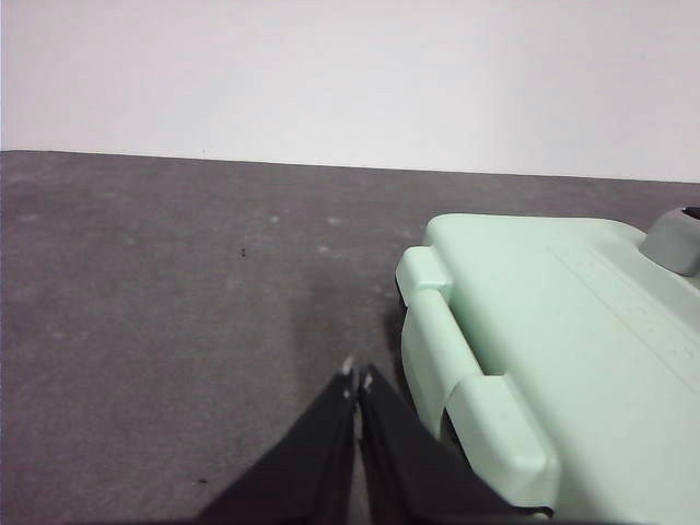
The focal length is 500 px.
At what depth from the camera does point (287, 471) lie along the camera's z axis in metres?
0.075

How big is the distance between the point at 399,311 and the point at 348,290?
0.160 ft

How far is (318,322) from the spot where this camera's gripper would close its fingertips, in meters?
0.247

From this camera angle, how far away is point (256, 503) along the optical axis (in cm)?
6.8

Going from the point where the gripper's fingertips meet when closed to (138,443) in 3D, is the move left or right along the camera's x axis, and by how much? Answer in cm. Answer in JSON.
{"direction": "left", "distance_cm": 11.7}

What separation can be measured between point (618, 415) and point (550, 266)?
122mm

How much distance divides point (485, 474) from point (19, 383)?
0.880ft

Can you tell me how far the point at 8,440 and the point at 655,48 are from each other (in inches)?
32.96

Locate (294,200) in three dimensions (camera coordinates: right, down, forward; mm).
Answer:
(-75, -74, 588)

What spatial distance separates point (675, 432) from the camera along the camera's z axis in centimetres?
18.5

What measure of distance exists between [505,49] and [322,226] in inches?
14.49

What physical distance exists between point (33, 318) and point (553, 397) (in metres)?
0.338

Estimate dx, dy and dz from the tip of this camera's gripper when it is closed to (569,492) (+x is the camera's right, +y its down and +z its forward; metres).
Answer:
(0.074, 0.053, 0.041)

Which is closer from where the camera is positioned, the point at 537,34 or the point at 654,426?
the point at 654,426

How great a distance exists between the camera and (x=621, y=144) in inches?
30.26

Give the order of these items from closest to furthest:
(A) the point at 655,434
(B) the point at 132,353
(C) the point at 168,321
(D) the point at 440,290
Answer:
(A) the point at 655,434
(D) the point at 440,290
(B) the point at 132,353
(C) the point at 168,321

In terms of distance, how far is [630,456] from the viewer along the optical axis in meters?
0.173

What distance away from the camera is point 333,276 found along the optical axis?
44.0 cm

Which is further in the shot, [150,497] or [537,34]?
[537,34]

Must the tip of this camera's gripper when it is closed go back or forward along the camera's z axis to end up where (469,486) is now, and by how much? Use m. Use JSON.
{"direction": "back", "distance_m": 0.061}

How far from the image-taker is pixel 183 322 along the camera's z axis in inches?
14.14

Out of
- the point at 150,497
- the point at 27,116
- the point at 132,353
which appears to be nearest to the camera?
the point at 150,497

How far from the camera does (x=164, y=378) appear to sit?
30.8 cm

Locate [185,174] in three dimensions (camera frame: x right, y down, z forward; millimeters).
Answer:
(-218, -112, 627)

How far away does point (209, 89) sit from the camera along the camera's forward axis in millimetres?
640

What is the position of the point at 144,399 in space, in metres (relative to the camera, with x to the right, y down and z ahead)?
(-0.125, 0.080, 0.292)

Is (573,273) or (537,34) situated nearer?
(573,273)
